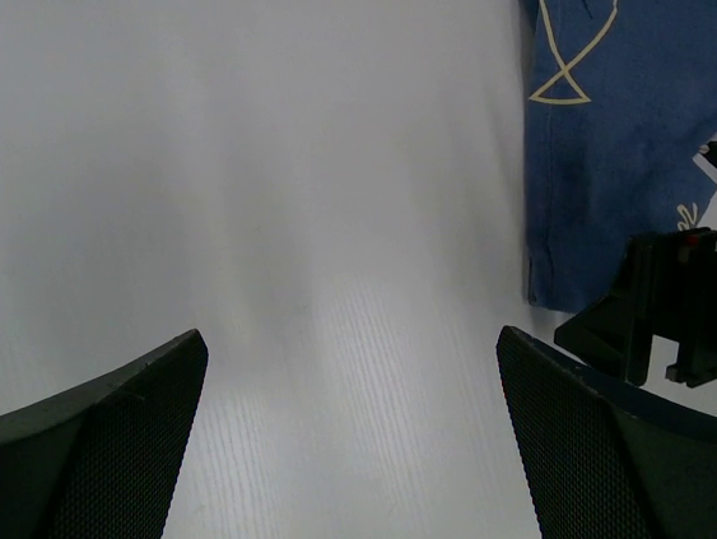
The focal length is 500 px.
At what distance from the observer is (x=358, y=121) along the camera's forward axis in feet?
1.129

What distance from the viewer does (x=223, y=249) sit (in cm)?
30.5

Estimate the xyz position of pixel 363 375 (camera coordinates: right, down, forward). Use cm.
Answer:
(0.3, 7.1, 33.0)

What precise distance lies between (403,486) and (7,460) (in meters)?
0.306

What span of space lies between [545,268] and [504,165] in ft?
0.280

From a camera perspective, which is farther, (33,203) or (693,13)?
(693,13)

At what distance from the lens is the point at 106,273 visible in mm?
283

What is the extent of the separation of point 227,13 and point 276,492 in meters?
0.308

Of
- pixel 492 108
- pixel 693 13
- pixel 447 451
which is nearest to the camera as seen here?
pixel 447 451

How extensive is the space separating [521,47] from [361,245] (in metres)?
0.218

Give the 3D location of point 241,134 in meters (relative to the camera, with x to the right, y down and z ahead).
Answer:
(-0.076, -0.087, 0.315)

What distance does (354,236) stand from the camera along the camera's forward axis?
33.7cm

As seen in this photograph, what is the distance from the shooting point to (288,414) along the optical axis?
310 millimetres

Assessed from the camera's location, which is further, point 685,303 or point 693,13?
point 693,13

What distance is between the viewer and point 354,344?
33.0 cm

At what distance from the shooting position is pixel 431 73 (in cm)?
36.7

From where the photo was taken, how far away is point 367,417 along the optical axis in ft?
1.077

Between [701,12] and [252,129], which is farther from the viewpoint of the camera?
[701,12]

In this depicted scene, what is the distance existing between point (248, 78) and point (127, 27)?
0.249ft

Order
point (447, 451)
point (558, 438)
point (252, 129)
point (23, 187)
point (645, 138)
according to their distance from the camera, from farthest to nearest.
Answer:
point (645, 138), point (447, 451), point (252, 129), point (23, 187), point (558, 438)

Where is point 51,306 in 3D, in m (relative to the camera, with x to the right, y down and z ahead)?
(-0.173, 0.021, 0.272)

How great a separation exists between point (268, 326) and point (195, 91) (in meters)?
0.155

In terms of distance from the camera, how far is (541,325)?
15.09 inches
